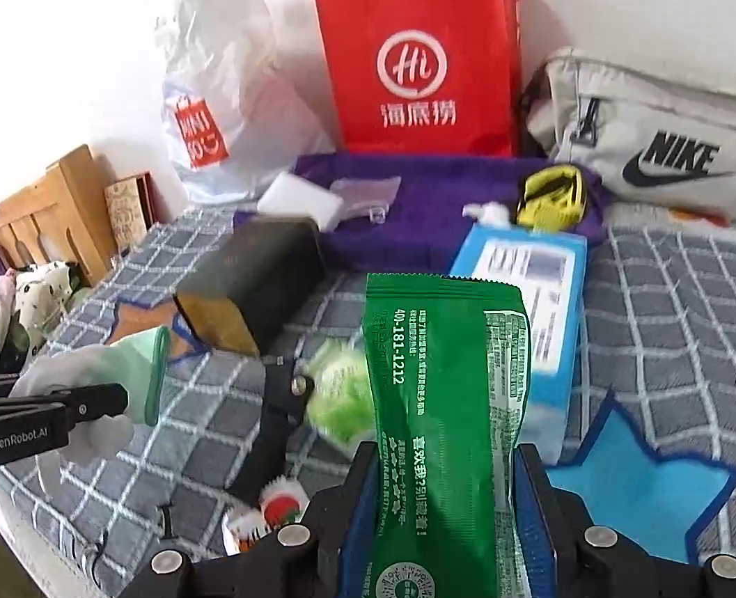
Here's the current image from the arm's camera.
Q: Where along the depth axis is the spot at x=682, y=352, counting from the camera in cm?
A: 24.1
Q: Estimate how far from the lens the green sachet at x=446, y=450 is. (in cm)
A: 10.3
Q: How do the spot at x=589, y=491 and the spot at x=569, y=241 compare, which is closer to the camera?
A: spot at x=589, y=491
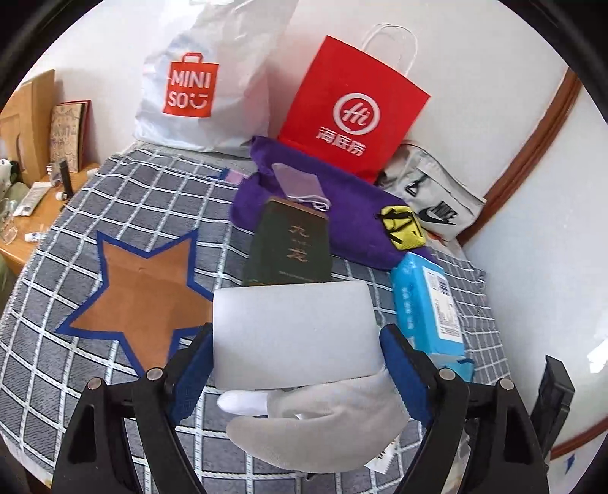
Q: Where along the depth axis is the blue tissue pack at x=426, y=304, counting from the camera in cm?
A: 26.8
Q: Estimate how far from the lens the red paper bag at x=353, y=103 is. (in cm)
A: 33.6
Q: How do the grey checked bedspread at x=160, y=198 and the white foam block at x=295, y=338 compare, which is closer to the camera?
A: white foam block
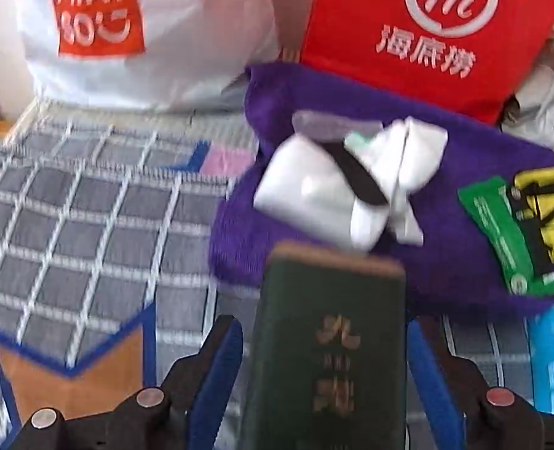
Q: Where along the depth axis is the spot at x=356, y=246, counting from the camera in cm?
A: 22.2
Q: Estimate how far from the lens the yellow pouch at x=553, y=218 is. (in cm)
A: 30.1
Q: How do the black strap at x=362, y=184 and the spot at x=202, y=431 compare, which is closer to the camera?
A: spot at x=202, y=431
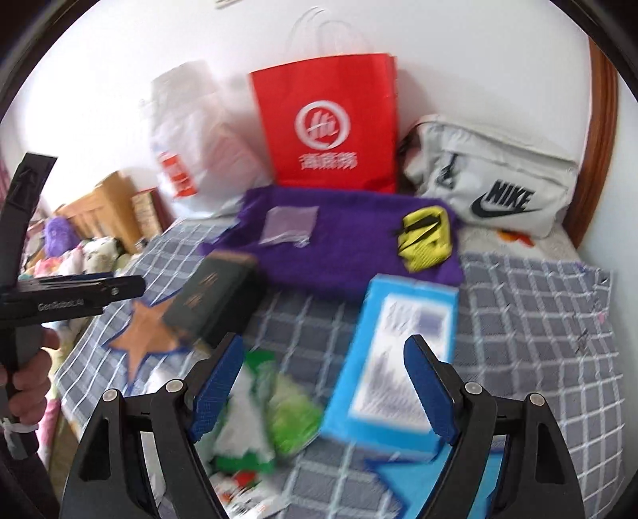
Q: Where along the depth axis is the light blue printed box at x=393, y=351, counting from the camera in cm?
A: 18.6
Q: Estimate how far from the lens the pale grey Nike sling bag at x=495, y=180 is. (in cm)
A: 30.0
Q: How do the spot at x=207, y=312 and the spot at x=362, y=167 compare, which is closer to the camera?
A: spot at x=207, y=312
